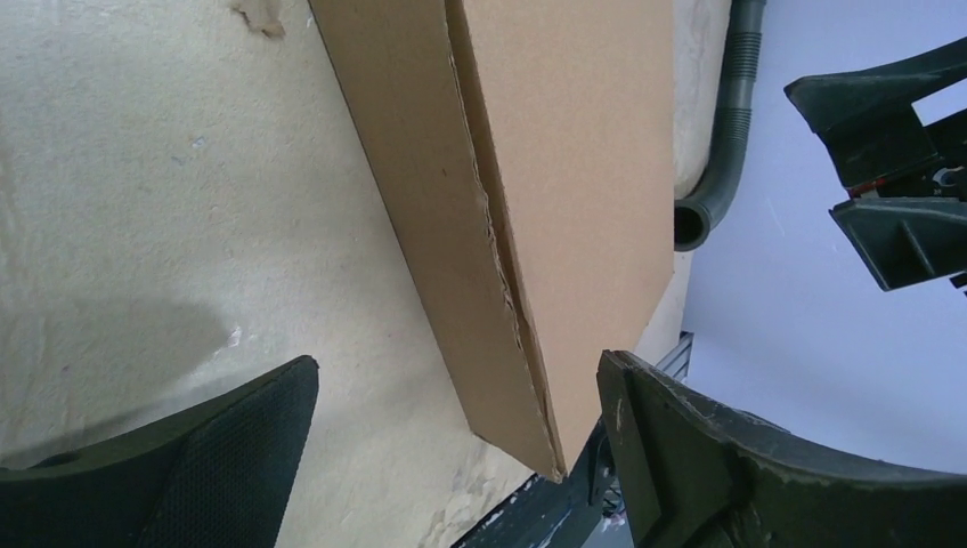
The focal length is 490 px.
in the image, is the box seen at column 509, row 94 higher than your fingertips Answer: Yes
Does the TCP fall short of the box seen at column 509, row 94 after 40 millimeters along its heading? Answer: Yes
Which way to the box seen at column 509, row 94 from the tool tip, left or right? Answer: Right
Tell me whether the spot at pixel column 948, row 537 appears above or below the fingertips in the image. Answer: Below
